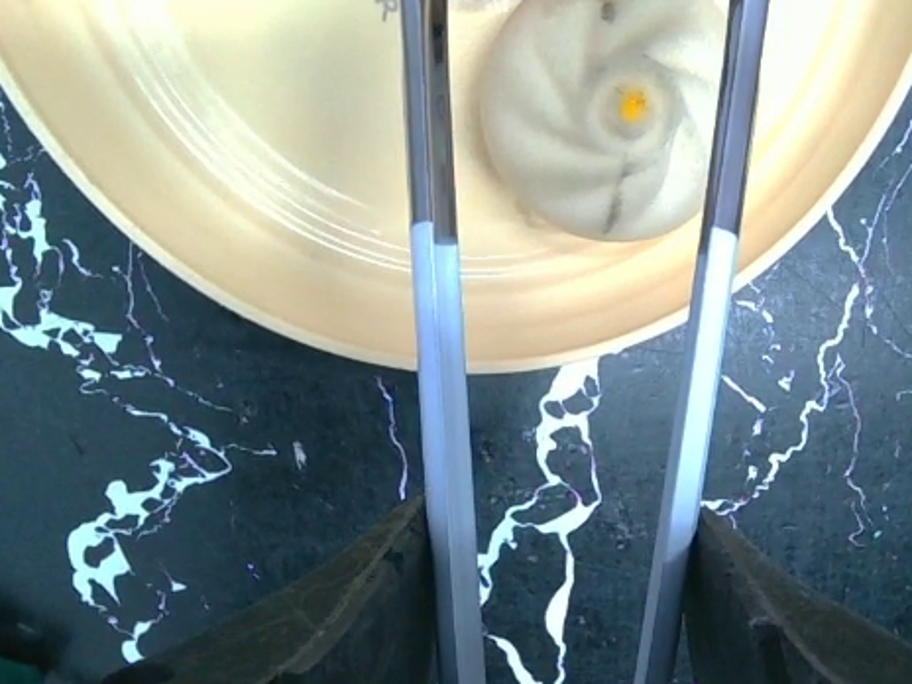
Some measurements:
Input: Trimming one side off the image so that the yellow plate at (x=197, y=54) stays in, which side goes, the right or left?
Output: right
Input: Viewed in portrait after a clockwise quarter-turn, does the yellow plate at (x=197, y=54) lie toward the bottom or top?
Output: top
